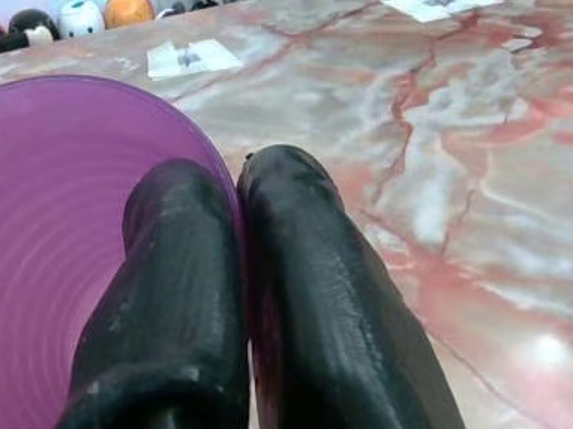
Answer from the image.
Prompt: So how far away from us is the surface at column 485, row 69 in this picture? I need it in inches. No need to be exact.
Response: 22 inches

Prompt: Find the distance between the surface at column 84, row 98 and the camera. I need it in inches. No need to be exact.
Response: 4 inches

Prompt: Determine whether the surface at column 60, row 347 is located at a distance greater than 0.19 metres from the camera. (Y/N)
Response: N

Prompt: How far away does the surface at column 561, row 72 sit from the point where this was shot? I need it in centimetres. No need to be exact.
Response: 52 centimetres

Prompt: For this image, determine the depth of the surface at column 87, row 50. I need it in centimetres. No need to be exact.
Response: 77 centimetres

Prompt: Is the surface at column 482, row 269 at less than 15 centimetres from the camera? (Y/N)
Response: N

